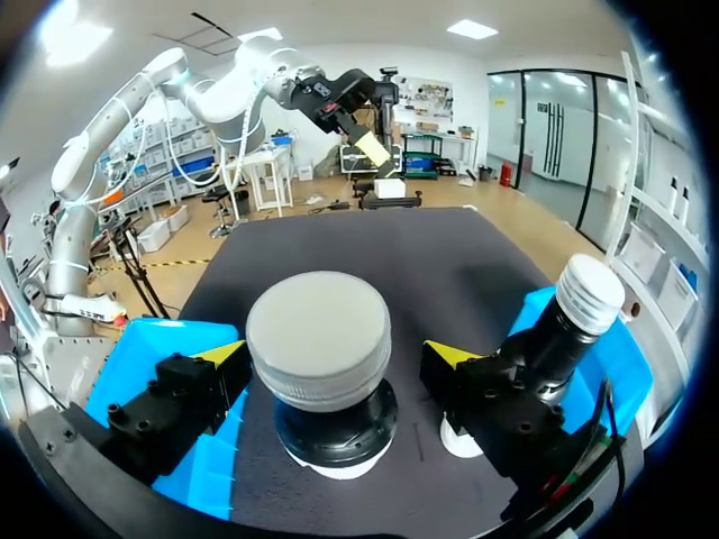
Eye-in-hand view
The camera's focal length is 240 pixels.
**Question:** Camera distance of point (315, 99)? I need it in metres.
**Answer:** Roughly 0.278 metres.

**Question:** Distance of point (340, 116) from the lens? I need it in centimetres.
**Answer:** It's about 24.7 centimetres away.

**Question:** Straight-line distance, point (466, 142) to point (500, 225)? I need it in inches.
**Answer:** approx 98.2 inches

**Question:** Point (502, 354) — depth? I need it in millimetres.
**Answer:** Close to 114 millimetres.

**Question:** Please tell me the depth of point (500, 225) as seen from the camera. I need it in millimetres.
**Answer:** Somewhere near 2222 millimetres.

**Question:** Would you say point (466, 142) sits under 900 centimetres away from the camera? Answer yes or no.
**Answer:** Yes

